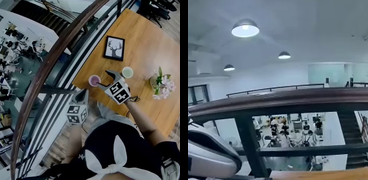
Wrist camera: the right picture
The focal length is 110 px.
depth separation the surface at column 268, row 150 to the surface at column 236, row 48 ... 17ft
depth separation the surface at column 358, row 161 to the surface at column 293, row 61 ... 10ft
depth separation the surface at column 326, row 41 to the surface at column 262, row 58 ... 3ft
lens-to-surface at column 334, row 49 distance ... 16ft
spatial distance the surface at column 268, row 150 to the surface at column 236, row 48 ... 20ft
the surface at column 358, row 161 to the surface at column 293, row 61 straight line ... 17ft
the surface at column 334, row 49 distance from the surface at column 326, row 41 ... 2ft
